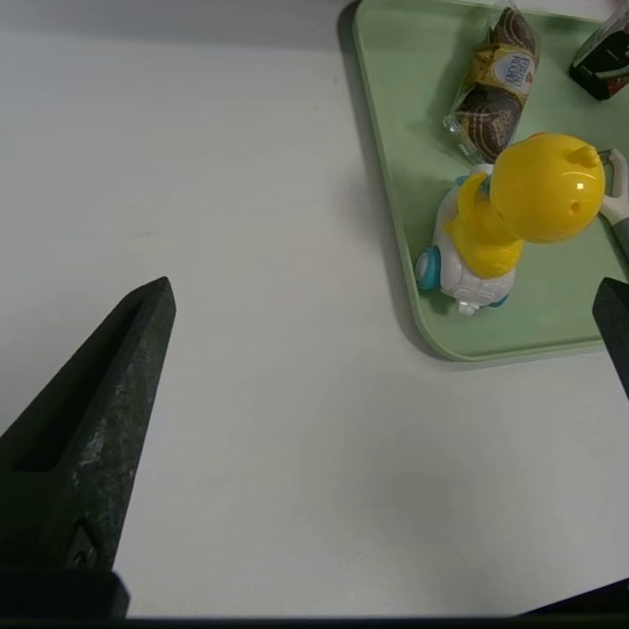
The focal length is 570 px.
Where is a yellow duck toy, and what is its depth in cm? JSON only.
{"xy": [527, 199], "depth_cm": 26.4}
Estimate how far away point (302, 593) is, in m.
0.279
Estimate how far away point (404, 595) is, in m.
0.295
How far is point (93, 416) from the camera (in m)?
0.081
